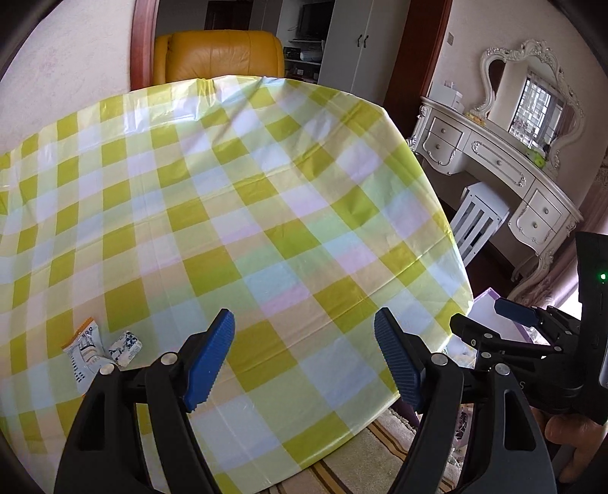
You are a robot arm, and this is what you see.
how far is point [390, 110] from point [158, 138] in real life
In centimetres, please. Digits only.
Answer: 149.1
I'd like the distance from the camera to point [390, 110]. In centimetres, please. Digits only.
Answer: 130.6
Distance of point [314, 323] relative to point [490, 216]? In centimetres, please. Digits only.
Answer: 110.9
Find the depth of point [314, 323]. In centimetres, please. Digits only.
Answer: 23.2
Checking: how far is point [306, 97] from my camera right now? In centimetres, please. Digits only.
Answer: 40.1
